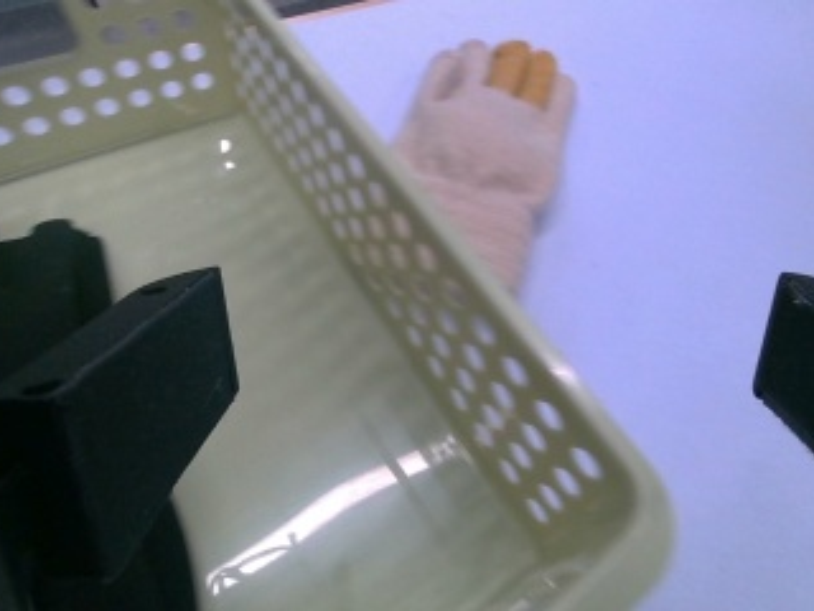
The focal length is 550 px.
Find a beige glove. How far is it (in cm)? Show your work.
Pixel: (482, 141)
Endpoints: (405, 124), (555, 180)
Span in the image = √((555 − 405)² + (180 − 124)²) = 160 px
Real span ≈ 7.9 cm
Depth = focal length × real span / span in the image = 550 × 7.9 / 160 = 27.2 cm
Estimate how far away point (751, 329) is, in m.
0.257
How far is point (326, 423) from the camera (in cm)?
20.7
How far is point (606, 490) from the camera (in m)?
0.144
